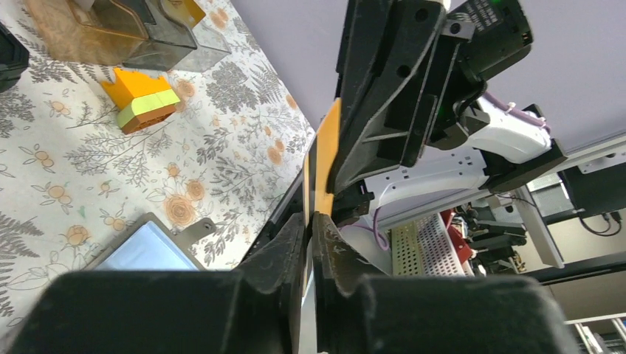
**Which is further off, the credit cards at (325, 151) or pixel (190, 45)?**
pixel (190, 45)

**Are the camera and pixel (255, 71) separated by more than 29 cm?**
yes

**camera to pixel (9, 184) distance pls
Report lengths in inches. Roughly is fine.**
10 in

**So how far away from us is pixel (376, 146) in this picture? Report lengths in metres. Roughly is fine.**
0.21 m

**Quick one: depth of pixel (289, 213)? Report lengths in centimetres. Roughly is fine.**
56 cm

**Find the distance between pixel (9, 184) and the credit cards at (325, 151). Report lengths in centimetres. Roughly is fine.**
28 cm

